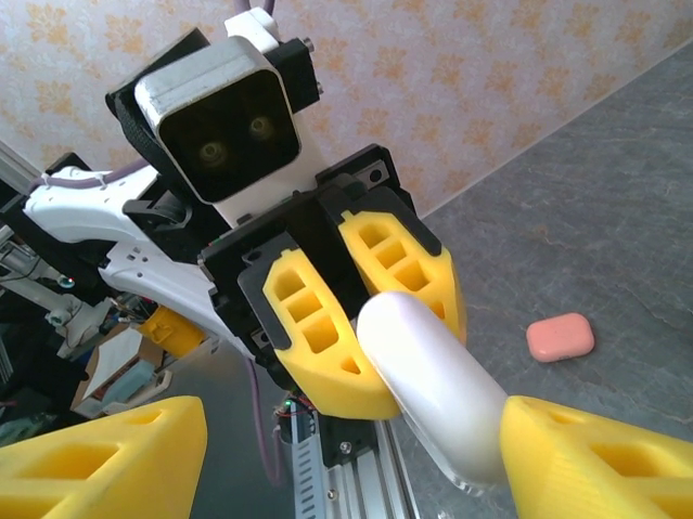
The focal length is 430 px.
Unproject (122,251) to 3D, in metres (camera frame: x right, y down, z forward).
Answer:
(-0.245, -0.008, 0.462)

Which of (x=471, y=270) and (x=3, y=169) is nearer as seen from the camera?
(x=471, y=270)

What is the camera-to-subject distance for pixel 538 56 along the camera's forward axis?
676 mm

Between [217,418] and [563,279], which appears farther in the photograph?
[217,418]

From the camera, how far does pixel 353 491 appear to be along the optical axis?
452mm

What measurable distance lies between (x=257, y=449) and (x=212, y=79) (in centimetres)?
55.8

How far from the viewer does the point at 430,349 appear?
109 millimetres

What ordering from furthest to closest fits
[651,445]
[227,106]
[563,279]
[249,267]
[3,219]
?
[563,279] > [3,219] > [249,267] > [227,106] > [651,445]

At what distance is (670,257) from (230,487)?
1.923 feet

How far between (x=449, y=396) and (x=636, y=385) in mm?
352

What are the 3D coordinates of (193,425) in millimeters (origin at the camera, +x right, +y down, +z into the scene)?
(-32, 34, 88)

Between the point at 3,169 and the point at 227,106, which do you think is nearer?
the point at 227,106

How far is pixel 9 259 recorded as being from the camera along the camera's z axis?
48.1 centimetres

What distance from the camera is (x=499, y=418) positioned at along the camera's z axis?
0.098 m

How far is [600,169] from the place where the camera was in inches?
21.70

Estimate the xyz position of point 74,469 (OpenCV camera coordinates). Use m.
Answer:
(-0.046, 0.036, 0.072)

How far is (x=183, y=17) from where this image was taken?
22.82 inches

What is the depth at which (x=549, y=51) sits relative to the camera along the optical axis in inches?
26.55

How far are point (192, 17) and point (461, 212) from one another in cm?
47.9

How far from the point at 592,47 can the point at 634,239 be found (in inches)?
16.04

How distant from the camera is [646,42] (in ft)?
2.258

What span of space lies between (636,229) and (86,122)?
0.754 metres

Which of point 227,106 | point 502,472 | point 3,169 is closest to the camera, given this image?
point 502,472
